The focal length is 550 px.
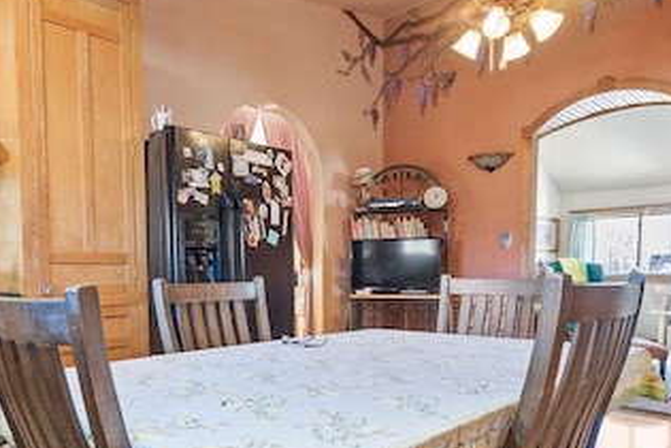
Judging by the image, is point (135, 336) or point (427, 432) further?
point (135, 336)

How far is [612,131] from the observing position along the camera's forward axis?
24.7 ft

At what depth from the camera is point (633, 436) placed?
3.43 meters

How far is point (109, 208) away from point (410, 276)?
2650mm

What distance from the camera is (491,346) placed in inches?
71.2

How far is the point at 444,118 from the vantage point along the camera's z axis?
198 inches

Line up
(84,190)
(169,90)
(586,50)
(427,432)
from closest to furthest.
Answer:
(427,432)
(84,190)
(169,90)
(586,50)

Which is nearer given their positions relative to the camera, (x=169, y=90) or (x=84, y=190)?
(x=84, y=190)

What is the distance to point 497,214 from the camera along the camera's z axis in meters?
4.66

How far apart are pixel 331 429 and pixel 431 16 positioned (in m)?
4.63

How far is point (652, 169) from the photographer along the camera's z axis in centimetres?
835

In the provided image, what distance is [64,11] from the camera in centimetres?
259

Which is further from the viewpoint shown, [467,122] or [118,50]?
[467,122]

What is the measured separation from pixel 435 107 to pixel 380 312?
5.98ft

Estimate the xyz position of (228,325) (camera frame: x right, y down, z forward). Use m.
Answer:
(-0.40, 0.38, 1.95)

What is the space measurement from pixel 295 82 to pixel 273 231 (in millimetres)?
1581

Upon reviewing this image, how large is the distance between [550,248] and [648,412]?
5495mm

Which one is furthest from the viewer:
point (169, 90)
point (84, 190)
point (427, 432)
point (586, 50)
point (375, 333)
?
point (586, 50)

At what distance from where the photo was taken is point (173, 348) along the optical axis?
68.6 inches

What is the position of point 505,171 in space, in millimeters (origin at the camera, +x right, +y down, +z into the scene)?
(1308, -367, 4655)

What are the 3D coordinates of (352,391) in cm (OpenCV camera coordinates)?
(3, 37, 117)

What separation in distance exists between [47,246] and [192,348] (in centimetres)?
105

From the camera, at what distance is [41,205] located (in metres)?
2.39
